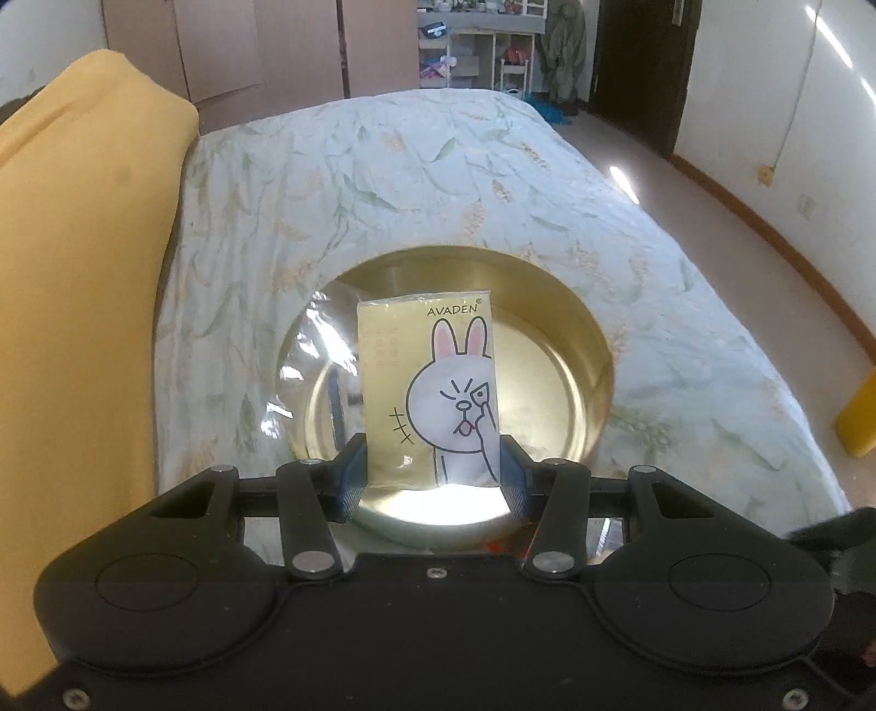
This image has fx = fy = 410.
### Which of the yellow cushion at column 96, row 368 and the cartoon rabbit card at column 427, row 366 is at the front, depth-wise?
the cartoon rabbit card

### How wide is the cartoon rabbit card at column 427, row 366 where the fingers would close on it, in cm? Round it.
4 centimetres

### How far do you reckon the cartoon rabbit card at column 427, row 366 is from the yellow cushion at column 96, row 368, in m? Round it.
0.34 metres

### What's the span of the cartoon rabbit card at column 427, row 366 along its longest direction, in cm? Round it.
6 centimetres

